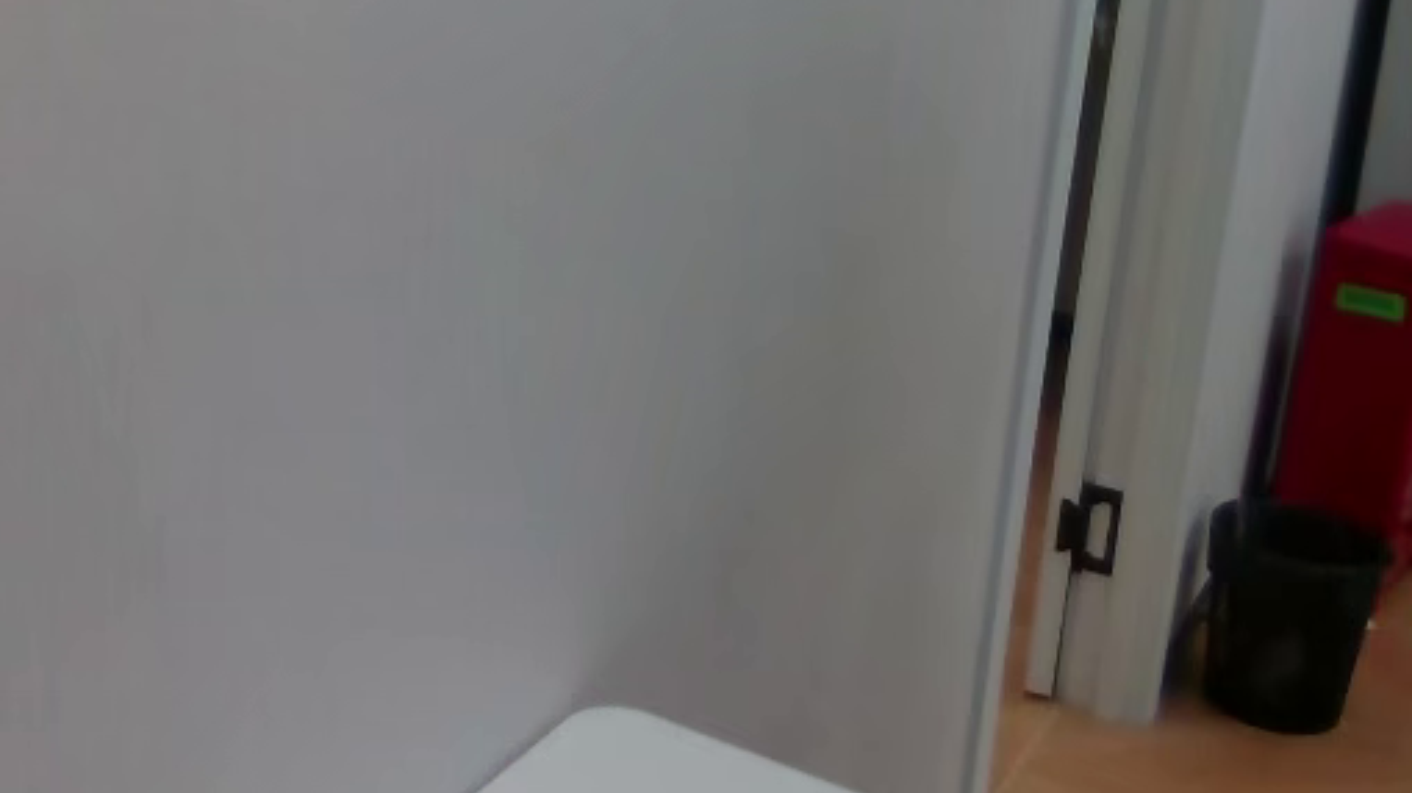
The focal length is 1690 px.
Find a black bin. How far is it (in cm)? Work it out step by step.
Location: (1296, 614)
Edge pixels: (1257, 728), (1308, 509)
Size in the image = √((1308 − 1257)² + (728 − 509)²) = 225 px
Physical size ≈ 31.9 cm
Distance = focal length × physical size ÷ size in the image = 1690 × 31.9 ÷ 225 = 239.6 cm
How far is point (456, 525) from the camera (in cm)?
68.9
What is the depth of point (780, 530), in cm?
101.1
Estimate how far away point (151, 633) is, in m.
0.539
